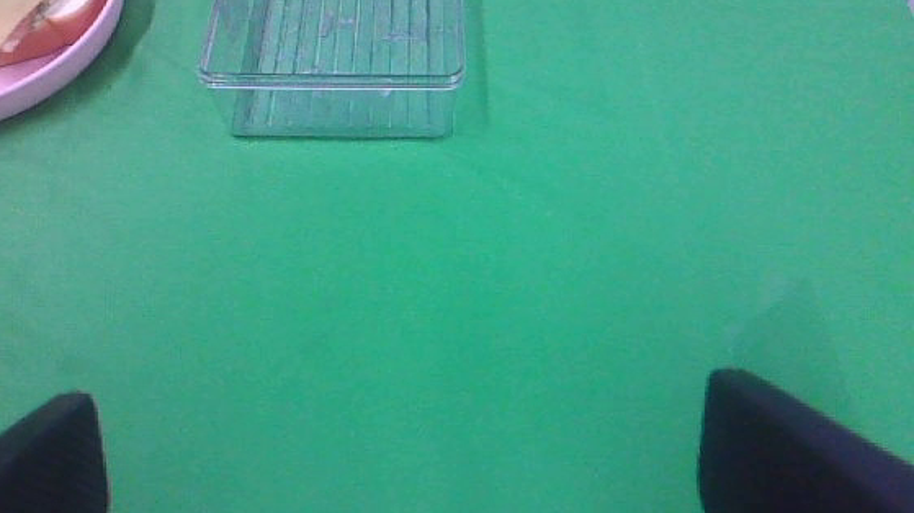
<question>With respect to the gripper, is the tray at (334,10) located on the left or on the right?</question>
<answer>left</answer>
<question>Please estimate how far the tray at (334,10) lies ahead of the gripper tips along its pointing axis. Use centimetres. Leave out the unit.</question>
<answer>41.5</answer>
